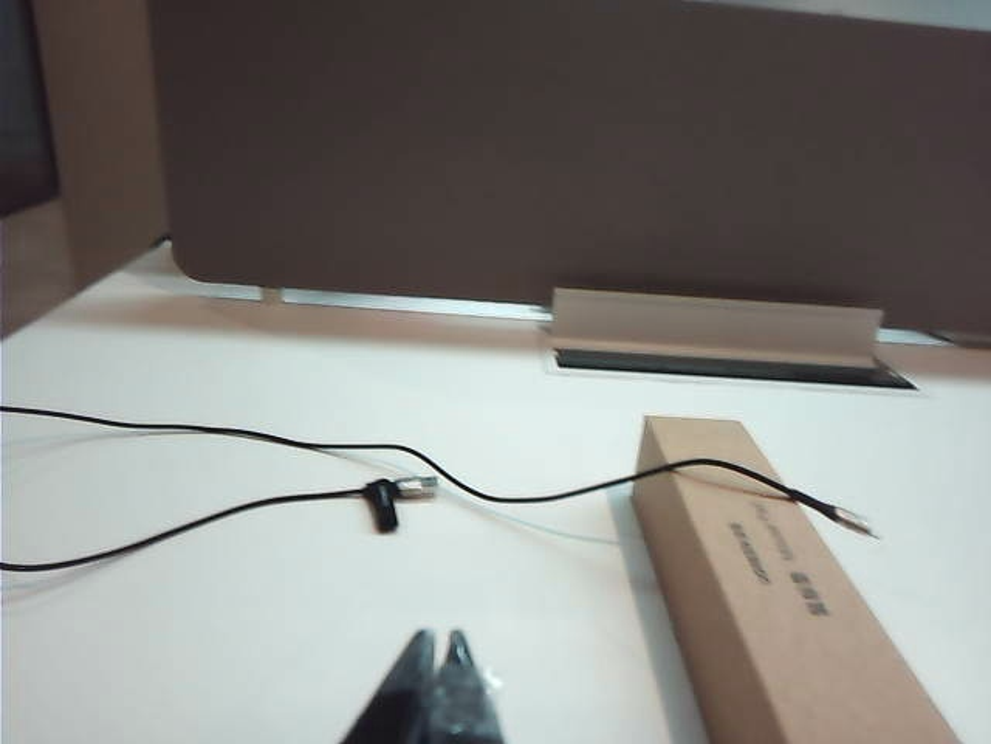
<question>How far are the pincers' tips from the cardboard box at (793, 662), in centimeters? Use a full sentence.</question>
<answer>The separation between the fingertips and the cardboard box measures 23.6 cm.</answer>
